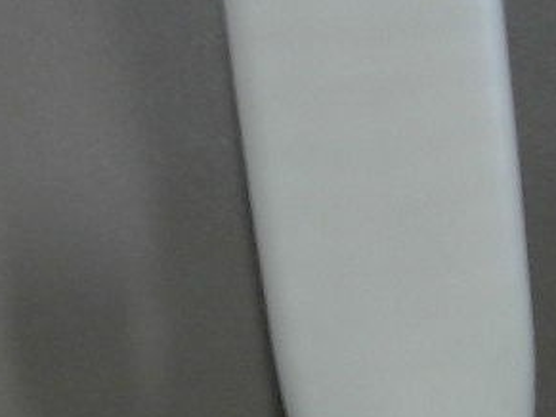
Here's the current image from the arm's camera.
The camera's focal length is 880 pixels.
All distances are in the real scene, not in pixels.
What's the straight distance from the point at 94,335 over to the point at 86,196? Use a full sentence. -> The Euclidean distance from the point at 94,335 to the point at 86,196 measures 2.9 centimetres.
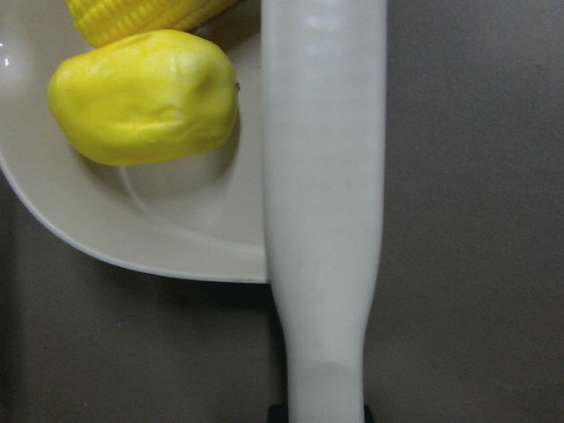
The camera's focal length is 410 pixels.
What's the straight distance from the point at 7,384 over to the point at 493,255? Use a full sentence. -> The Euclidean distance from the point at 7,384 to the point at 493,255 measures 34.2 centimetres.
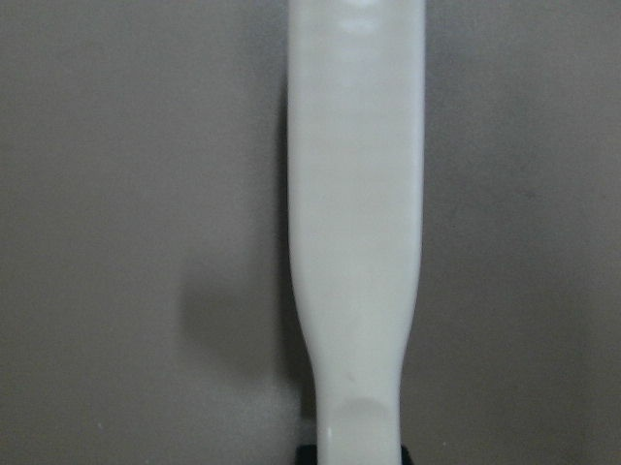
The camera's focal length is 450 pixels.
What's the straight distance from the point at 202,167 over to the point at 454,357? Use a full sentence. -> The Euclidean distance from the point at 202,167 to the point at 454,357 measures 13.5 centimetres.
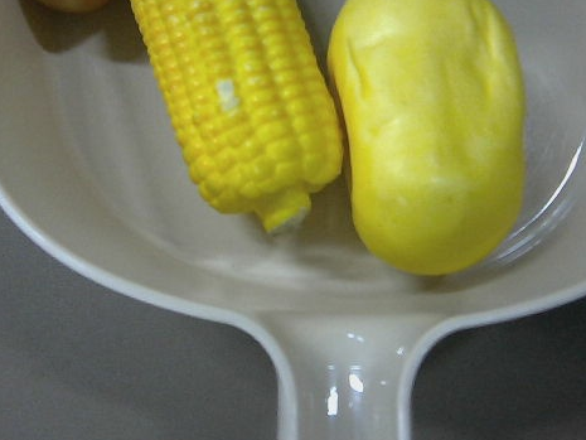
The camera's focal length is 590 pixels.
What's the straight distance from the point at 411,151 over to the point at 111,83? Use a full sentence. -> The Euclidean distance from the point at 411,151 to the point at 111,83 measures 11.6 centimetres.
